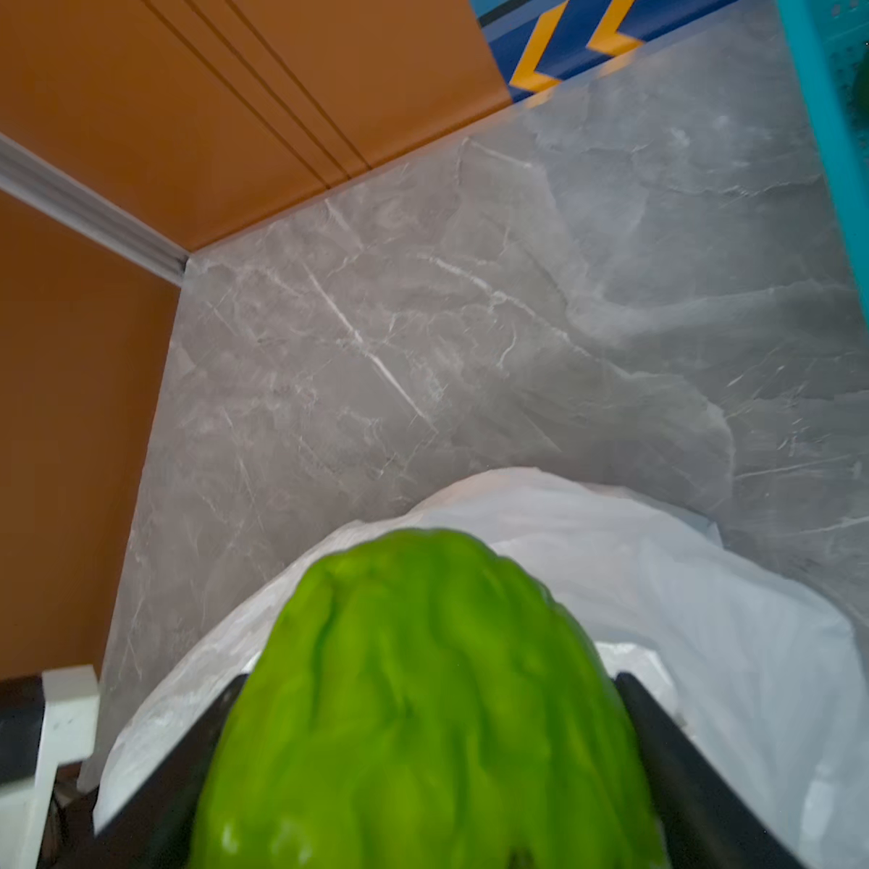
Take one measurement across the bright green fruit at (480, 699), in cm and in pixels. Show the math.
True span ≈ 5.6 cm
Edge pixels: (238, 699), (619, 699)
Apparent span = 619 − 238 = 381 px
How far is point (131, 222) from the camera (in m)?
0.768
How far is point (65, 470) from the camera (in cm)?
66.5
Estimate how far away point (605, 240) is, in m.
0.428
